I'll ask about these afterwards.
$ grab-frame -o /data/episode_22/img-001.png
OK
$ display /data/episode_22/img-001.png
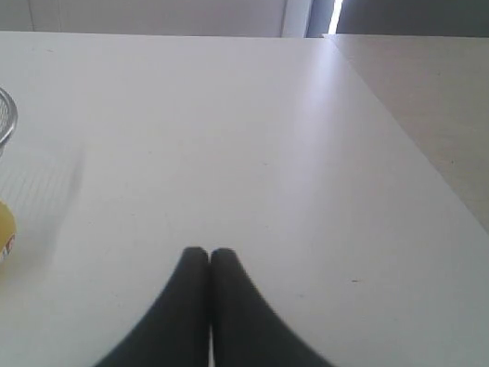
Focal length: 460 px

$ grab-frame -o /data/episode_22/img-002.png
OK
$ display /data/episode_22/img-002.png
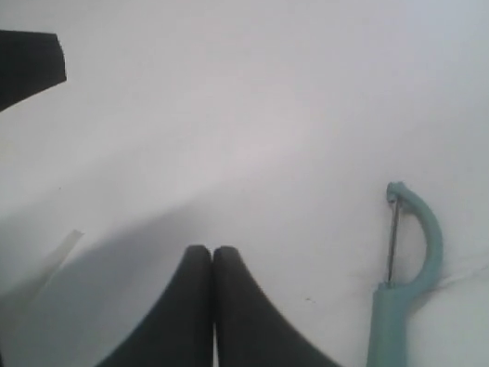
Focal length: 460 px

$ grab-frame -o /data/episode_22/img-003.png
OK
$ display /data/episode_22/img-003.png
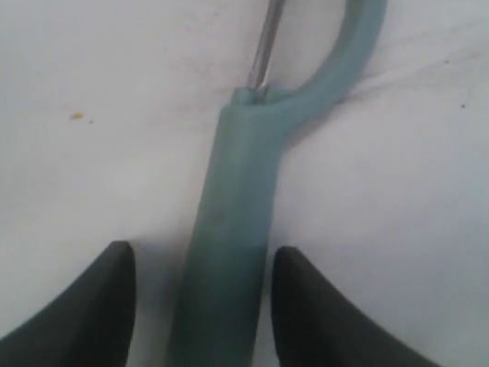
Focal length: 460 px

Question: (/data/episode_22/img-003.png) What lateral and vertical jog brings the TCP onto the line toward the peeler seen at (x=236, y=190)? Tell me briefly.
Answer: Approximately 0.7 cm right and 2.5 cm up.

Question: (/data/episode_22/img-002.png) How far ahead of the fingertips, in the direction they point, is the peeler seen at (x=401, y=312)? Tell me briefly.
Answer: It's 11.4 cm.

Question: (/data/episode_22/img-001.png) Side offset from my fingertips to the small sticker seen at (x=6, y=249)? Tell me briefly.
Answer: 13.9 cm left, more or less.

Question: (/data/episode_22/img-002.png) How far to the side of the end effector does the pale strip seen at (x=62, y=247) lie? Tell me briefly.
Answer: Best guess: 10.2 cm left.

